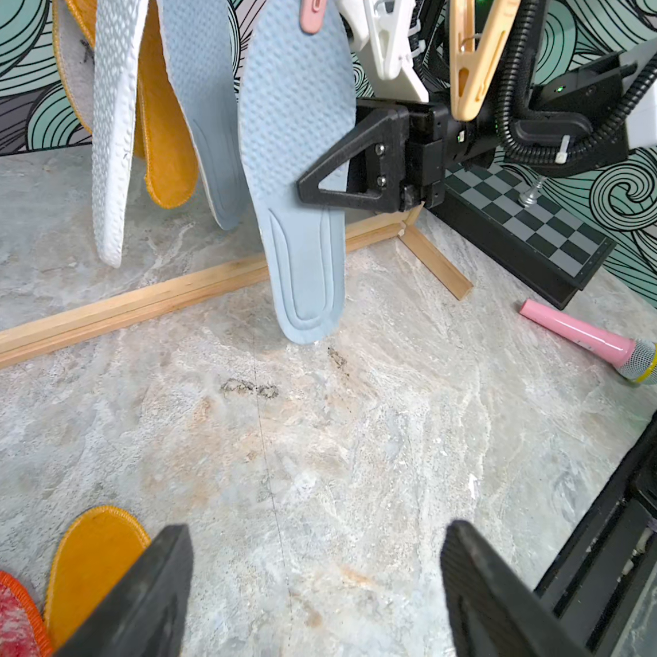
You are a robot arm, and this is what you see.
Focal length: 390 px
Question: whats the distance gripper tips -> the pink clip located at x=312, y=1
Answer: 25.3 centimetres

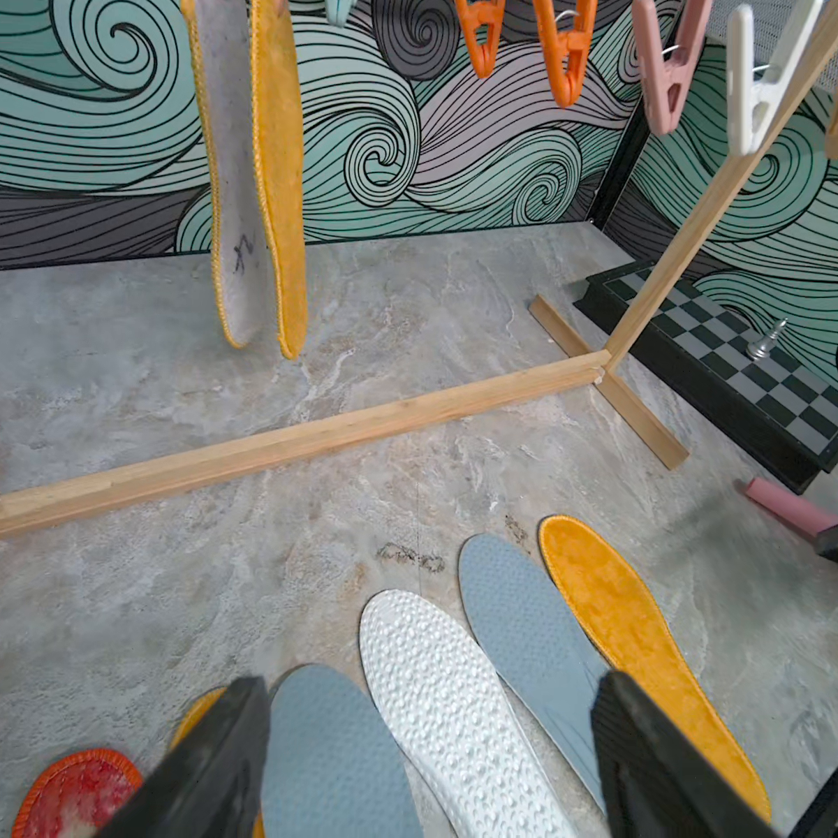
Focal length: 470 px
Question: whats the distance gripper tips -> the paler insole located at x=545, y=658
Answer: 29.6 centimetres

